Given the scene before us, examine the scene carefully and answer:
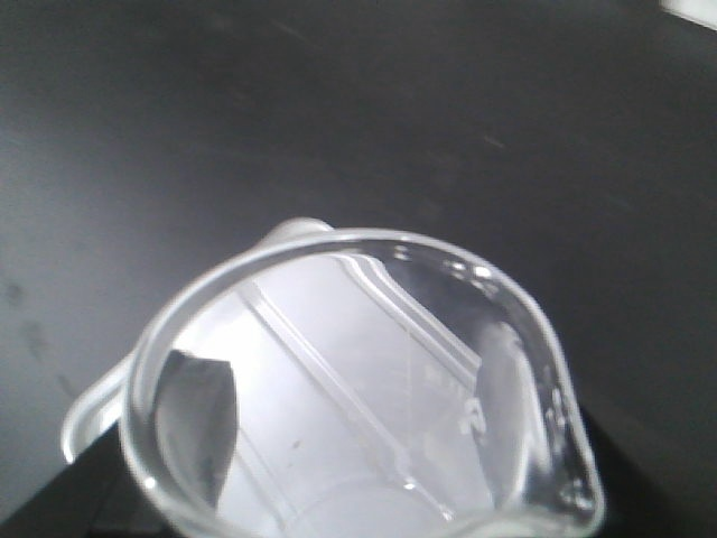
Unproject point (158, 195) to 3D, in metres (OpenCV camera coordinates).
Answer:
(-0.115, -0.031, 0.315)

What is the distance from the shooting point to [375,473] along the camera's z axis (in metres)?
0.193

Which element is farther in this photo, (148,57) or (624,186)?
(148,57)

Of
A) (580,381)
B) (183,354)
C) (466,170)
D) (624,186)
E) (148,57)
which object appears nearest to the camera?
(183,354)

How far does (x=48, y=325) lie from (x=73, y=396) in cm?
4.6

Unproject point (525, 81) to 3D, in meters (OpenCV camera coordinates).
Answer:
(0.094, -0.097, 0.320)

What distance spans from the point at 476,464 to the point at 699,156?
0.744 ft

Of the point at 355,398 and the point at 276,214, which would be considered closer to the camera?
the point at 355,398

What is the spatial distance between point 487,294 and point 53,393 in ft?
0.734

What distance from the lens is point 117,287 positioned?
280 mm

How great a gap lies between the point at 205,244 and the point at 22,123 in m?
0.194

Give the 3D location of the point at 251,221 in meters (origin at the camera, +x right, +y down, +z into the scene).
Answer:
(-0.058, -0.015, 0.291)

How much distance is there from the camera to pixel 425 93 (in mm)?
329

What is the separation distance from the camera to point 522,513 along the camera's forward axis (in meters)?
0.079

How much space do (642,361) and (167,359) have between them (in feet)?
0.614

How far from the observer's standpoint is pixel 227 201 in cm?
30.3

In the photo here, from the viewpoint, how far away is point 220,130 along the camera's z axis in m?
0.341

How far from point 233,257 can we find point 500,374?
19.3 centimetres

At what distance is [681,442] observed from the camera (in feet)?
0.642

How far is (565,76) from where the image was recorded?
31.6cm

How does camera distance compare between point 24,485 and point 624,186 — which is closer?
point 24,485

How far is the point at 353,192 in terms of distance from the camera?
0.292 meters

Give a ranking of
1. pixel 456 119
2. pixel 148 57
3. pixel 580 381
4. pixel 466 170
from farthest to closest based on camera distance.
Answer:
pixel 148 57
pixel 456 119
pixel 466 170
pixel 580 381
